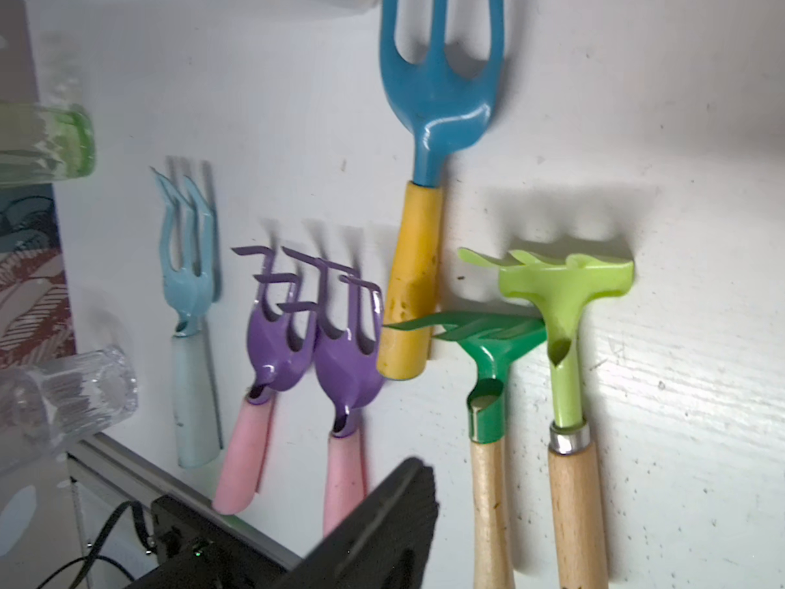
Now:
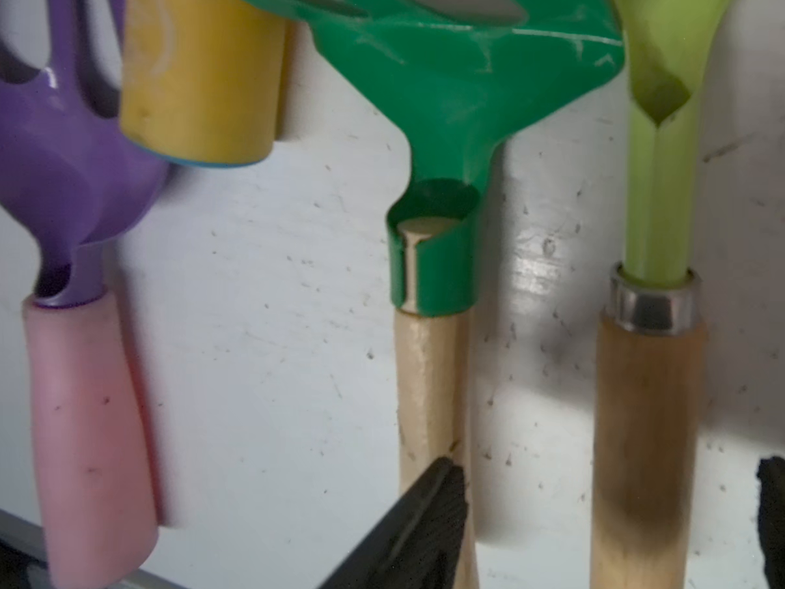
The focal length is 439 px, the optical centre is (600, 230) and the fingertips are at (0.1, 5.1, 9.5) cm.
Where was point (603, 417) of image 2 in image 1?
[554, 491]
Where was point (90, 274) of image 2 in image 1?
[353, 420]
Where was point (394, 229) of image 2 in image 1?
[469, 405]
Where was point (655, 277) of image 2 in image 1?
[567, 425]
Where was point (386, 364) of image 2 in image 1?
[469, 465]
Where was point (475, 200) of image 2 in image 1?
[502, 387]
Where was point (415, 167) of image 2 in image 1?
[479, 373]
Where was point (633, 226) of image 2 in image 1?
[555, 404]
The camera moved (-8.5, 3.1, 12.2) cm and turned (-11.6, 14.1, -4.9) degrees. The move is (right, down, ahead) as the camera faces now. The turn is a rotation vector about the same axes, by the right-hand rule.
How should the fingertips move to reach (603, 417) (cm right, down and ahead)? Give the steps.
In image 1: (554, 491)
Lens distortion: small
Corrected for the turn = (554, 491) rotated by (11.6, -14.1, 4.9) degrees = (431, 385)
Shift in x = 431 − 603 = -172 px
Pixels from centre = 431 − 600 = -169 px
Depth = (focal length × move right − pixels from centre × move ahead) / shift = (439 × (-8.5) − (-169) × 12.2) / (-172) = (-3731.5 − (-2061.8)) / (-172) = -1669.7 / (-172) = 9.7 cm
Right of the camera ≈ 0.1 cm
Down from the camera ≈ 3.9 cm
From the fingertips = (right, down, depth) − fingertips = (0.1, 3.9, 9.7) − (0.1, 5.1, 9.5) = (0.0, -1.2, 0.2) cm
Would the fingertips close on that exact spot? maybe
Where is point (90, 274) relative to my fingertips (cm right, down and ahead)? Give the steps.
In image 1: (353, 420)
Lens distortion: small
Corrected for the turn = (353, 420) rotated by (11.6, -14.1, 4.9) degrees = (194, 319)
Shift in x = 194 − 90 = 104 px
Pixels from centre = 194 − 600 = -406 px
Depth = (focal length × move right − pixels from centre × move ahead) / shift = (439 × (-8.5) − (-406) × 12.2) / 104 = (-3731.5 − (-4953.2)) / 104 = 1221.7 / 104 = 11.7 cm
Right of the camera = (x − centre x) × depth / focal length = (90 − 600) × 11.7 / 439 = -13.6 cm
Down from the camera = (y − centre y) × depth / focal length = (274 − 230) × 11.7 / 439 = 1.2 cm
From the fingertips = (right, down, depth) − fingertips = (-13.6, 1.2, 11.7) − (0.1, 5.1, 9.5) = (-13.7, -3.9, 2.2) cm
Would the fingertips close on that exact spot? no
